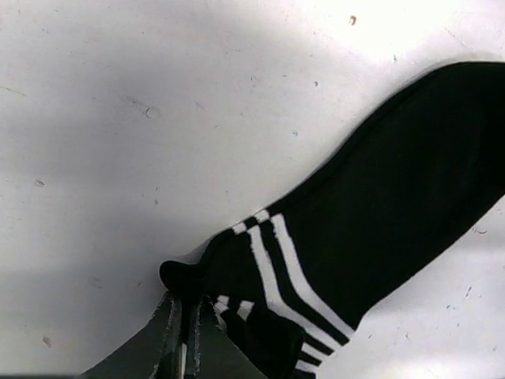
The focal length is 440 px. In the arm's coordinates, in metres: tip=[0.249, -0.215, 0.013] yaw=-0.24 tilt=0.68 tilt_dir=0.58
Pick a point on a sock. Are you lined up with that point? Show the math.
Sock: pixel (446, 147)
Where the gripper would land, going straight down: (183, 295)
Offset right in the picture ≈ 0.118 m
Offset up in the picture ≈ 0.044 m
Picture right, in the arm's axes = (cos(yaw), sin(yaw)) = (cos(-0.24), sin(-0.24)) = (0.971, -0.238)
Picture up, in the arm's axes = (-sin(yaw), cos(yaw)) = (0.238, 0.971)
Move = offset right * picture right + offset up * picture up = 0.118 * (0.971, -0.238) + 0.044 * (0.238, 0.971) = (0.125, 0.015) m
Goal = tip + move = (0.249, -0.215) + (0.125, 0.015) = (0.374, -0.200) m
Length of the move = sqrt(0.125^2 + 0.015^2) = 0.126 m
Lined up (within 0.02 m)? 0.126 >= 0.02, so no
